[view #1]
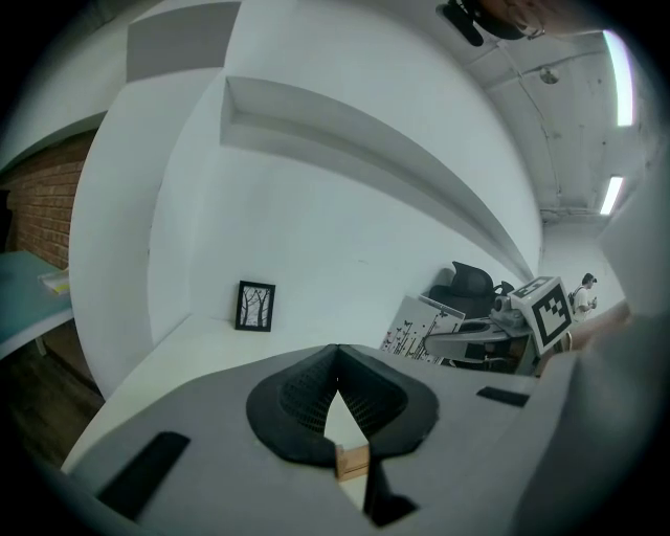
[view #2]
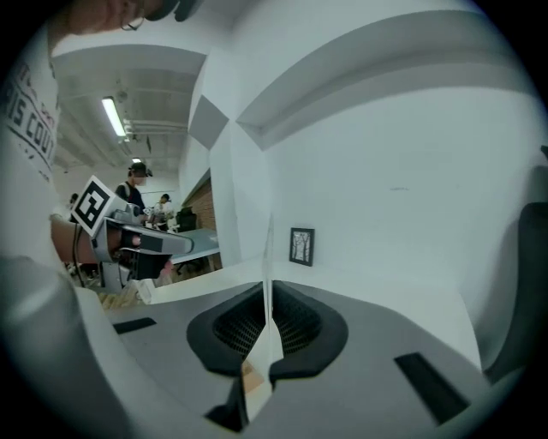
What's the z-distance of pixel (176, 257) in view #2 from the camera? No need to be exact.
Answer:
roughly 80 cm
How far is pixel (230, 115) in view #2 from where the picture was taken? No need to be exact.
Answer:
roughly 55 cm
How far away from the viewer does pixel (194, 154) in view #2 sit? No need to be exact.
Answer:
roughly 156 cm
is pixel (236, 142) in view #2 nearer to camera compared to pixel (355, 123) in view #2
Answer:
no
